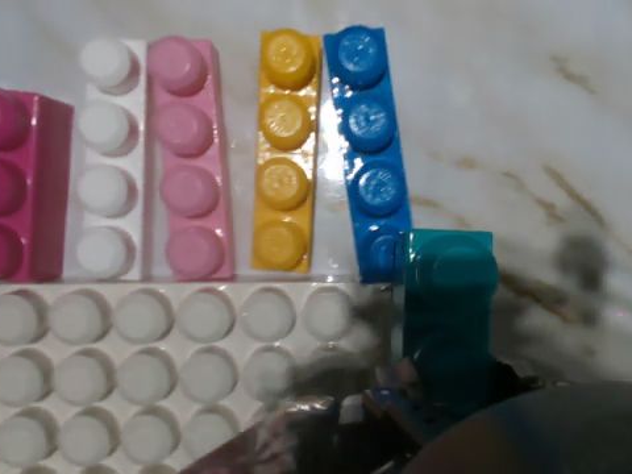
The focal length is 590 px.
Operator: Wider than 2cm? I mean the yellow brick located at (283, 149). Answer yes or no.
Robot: yes
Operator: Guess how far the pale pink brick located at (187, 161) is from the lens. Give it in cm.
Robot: The camera is 31.3cm from the pale pink brick located at (187, 161).
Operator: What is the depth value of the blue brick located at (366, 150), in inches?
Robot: About 11.4in from the camera.
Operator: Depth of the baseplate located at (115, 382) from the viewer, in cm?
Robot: Depth: 31.2cm.
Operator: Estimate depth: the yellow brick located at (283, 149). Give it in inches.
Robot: Roughly 12.1in.
